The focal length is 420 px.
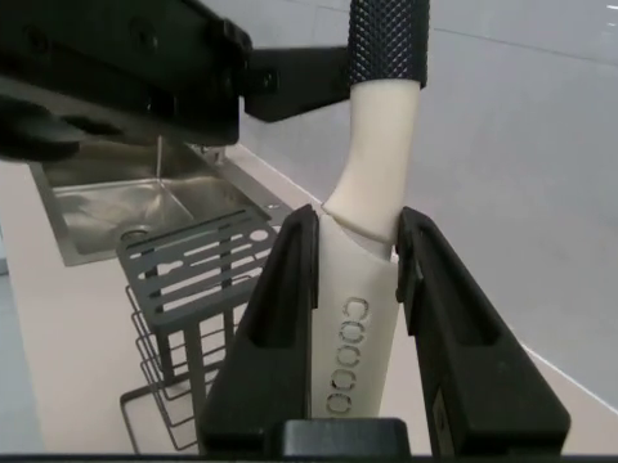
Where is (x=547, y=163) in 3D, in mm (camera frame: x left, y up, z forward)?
(-326, 92, 559)

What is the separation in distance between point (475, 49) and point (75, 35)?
624mm

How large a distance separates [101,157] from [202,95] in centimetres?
98.1

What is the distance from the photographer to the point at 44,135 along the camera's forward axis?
150mm

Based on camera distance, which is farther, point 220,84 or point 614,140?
point 614,140

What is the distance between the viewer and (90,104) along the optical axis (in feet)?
0.384

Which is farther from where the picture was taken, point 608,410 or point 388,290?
point 608,410

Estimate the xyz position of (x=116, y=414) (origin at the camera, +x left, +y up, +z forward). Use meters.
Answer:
(0.191, -0.183, 0.431)

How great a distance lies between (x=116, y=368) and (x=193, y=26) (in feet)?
1.425

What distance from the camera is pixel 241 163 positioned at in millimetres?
1023

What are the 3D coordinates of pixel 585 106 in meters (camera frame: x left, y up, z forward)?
(-0.345, 0.157, 0.509)

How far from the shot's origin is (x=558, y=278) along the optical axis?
578mm

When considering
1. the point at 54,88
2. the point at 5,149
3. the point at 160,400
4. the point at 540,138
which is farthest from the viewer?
the point at 540,138

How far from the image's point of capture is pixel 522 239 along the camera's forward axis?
2.006 ft

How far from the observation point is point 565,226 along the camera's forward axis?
556mm

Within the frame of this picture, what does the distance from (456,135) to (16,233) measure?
70.8 cm

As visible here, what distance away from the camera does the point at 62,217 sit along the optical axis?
72.4 centimetres

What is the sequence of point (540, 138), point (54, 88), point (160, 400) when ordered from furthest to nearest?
point (540, 138) > point (160, 400) > point (54, 88)

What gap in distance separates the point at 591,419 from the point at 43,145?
593 millimetres

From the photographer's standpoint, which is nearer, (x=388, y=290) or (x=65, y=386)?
(x=388, y=290)

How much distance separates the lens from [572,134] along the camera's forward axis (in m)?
0.526

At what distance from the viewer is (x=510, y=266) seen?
0.634m

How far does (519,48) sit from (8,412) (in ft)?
4.906
